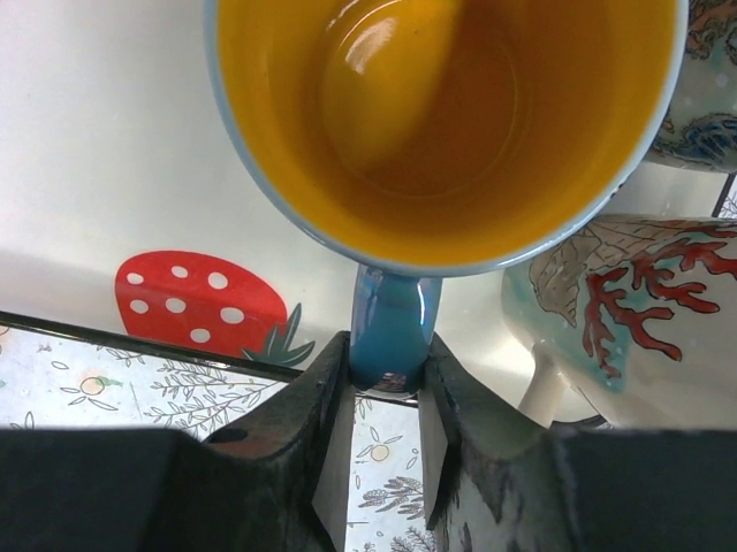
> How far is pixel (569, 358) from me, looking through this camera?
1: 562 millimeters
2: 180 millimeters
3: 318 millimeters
2
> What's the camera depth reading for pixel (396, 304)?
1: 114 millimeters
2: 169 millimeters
1
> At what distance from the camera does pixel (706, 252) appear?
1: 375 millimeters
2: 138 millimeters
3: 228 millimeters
2
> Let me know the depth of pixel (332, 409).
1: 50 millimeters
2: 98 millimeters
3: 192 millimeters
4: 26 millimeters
2
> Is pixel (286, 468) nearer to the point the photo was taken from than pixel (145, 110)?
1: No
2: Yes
2
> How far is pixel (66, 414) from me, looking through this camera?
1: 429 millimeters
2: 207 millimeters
2
